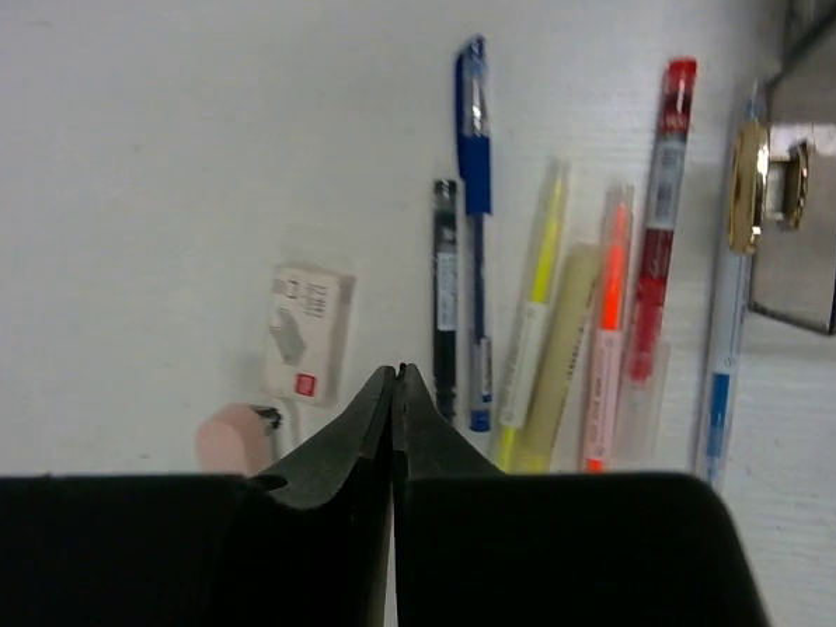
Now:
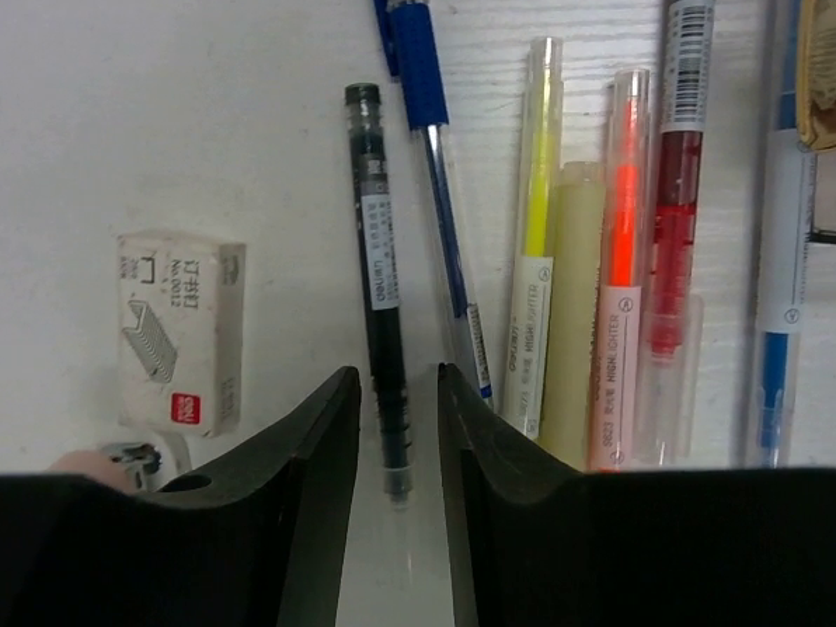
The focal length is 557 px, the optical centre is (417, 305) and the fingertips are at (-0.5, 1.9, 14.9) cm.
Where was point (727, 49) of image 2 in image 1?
[696, 176]
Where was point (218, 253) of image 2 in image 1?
[339, 282]
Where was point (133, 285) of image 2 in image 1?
[281, 298]
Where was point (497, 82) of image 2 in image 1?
[536, 183]
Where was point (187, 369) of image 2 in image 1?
[309, 358]
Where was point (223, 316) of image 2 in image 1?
[338, 324]
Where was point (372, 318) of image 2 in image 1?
[438, 335]
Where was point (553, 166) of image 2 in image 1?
[557, 244]
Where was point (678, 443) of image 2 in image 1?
[645, 447]
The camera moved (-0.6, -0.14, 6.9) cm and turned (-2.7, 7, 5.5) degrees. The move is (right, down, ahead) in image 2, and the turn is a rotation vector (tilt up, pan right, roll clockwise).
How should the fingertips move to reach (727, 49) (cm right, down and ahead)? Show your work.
Same point in image 1: (696, 176)
Lens distortion: small
With the camera's turn undone = (696, 176) rotated by (2.7, -7, -5.5) degrees = (604, 133)
Shift in x = 604 - 727 = -123 px
Pixels from centre = 604 - 417 = 187 px
Depth = (focal length * move right - pixels from centre * move ahead) / shift = (557 * (-0.6) - 187 * 6.9) / (-123) = (-334.2 - 1290.3) / (-123) = -1624.5 / (-123) = 13.2 cm
Right of the camera = (x - centre x) * depth / focal length = (727 - 417) * 13.2 / 557 = 7.3 cm
Down from the camera = (y - centre y) * depth / focal length = (49 - 305) * 13.2 / 557 = -6.1 cm
From the fingertips = (right, down, depth) - fingertips = (7.3, -6.1, 13.2) - (-0.5, 1.9, 14.9) = (7.8, -8.0, -1.7) cm
Would closing now pinch that exact spot? no
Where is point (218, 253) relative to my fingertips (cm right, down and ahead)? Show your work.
Same point in image 1: (339, 282)
Lens distortion: small
With the camera's turn undone = (339, 282) rotated by (2.7, -7, -5.5) degrees = (265, 266)
Shift in x = 265 - 218 = 47 px
Pixels from centre = 265 - 417 = -152 px
Depth = (focal length * move right - pixels from centre * move ahead) / shift = (557 * (-0.6) - (-152) * 6.9) / 47 = (-334.2 - (-1048.8)) / 47 = 714.6 / 47 = 15.2 cm
Right of the camera = (x - centre x) * depth / focal length = (218 - 417) * 15.2 / 557 = -5.4 cm
Down from the camera = (y - centre y) * depth / focal length = (253 - 305) * 15.2 / 557 = -1.4 cm
From the fingertips = (right, down, depth) - fingertips = (-5.4, -1.4, 15.2) - (-0.5, 1.9, 14.9) = (-4.9, -3.3, 0.3) cm
Would closing now pinch that exact spot? no
